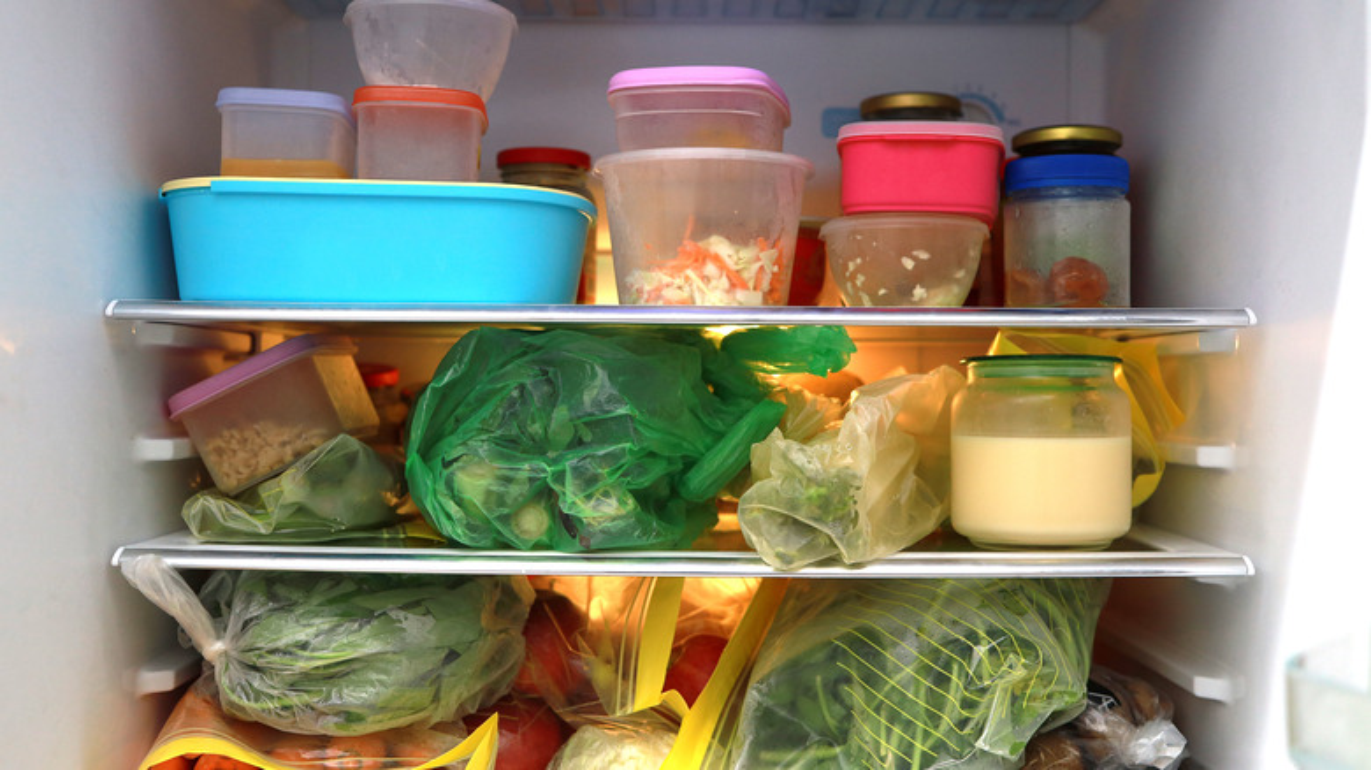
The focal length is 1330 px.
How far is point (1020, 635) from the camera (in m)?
0.659
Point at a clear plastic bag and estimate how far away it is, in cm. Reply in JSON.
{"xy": [348, 644], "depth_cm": 66.5}
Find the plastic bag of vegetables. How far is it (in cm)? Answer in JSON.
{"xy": [596, 433], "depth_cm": 68.0}
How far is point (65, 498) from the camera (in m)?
0.631
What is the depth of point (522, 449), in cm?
67.8
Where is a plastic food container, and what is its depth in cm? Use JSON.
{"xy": [373, 241], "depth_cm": 67.4}
